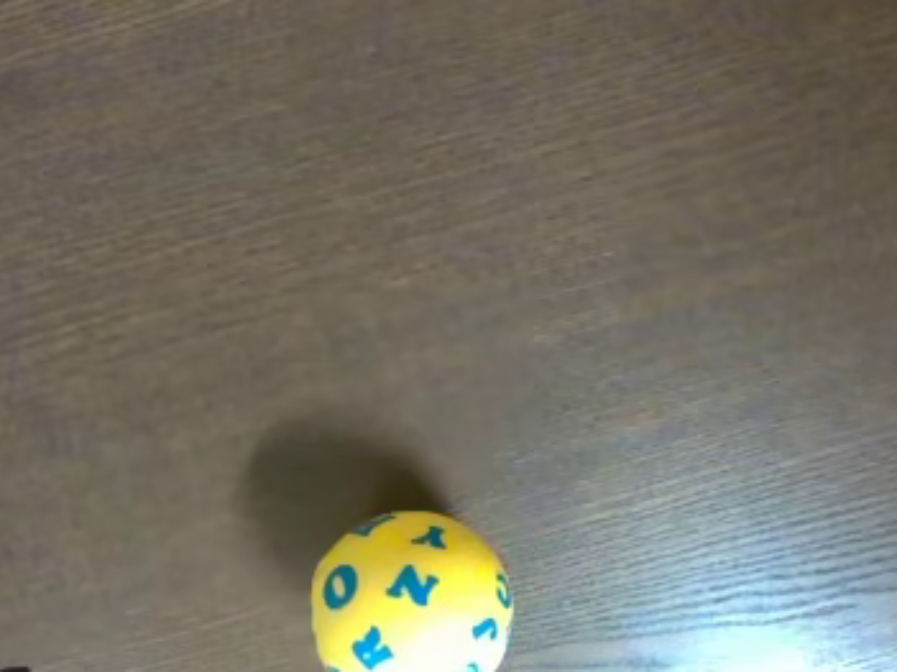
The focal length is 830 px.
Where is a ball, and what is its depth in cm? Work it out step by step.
Location: (412, 611)
Endpoints: (313, 614), (512, 614)
Apparent size = 512 - 313 = 199 px
True size ≈ 6.2 cm
Distance = focal length · true size / apparent size = 830 · 6.2 / 199 = 25.9 cm
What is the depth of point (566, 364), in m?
0.30
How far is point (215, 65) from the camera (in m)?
0.28
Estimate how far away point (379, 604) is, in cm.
24.6
